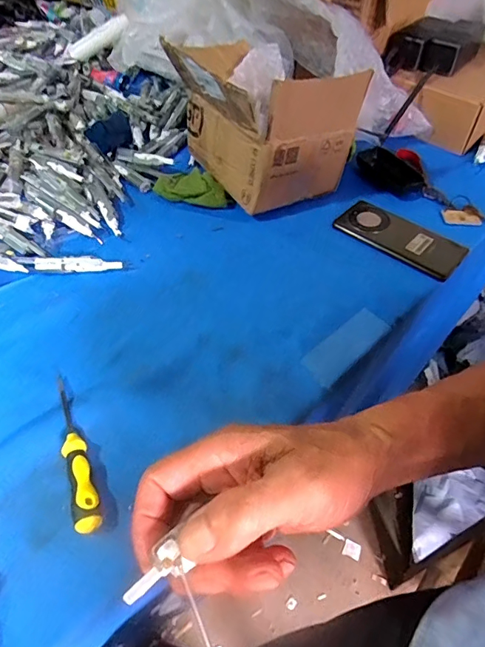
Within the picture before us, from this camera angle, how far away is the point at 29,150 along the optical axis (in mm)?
657

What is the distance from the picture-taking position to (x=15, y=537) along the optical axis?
0.347 meters

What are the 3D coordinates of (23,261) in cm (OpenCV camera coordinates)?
(-27.0, -7.6, 53.9)

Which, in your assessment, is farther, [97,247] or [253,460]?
[97,247]

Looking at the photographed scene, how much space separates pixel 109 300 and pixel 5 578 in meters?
0.288

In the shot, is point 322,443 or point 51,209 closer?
point 322,443

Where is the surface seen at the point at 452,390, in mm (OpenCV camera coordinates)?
(140, 45, 292)

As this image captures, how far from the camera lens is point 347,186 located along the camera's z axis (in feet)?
2.147

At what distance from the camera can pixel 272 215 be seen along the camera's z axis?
1.980ft

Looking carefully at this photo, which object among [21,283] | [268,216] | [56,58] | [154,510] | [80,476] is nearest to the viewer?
[154,510]

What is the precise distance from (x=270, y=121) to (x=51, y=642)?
52.8 centimetres

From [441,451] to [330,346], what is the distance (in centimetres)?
20.2

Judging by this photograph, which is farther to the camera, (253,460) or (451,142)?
(451,142)

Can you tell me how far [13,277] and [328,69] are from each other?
0.618 metres

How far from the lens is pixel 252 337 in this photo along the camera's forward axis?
1.587 ft

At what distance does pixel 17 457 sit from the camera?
38.9cm

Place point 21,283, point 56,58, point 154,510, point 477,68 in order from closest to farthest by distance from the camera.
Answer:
point 154,510 < point 21,283 < point 477,68 < point 56,58

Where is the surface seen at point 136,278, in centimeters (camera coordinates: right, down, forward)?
(-13.2, -5.6, 54.3)

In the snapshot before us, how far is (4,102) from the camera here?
2.428 feet

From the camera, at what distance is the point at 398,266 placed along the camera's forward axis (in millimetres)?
541

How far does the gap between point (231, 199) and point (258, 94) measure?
180 millimetres

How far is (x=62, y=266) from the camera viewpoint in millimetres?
532
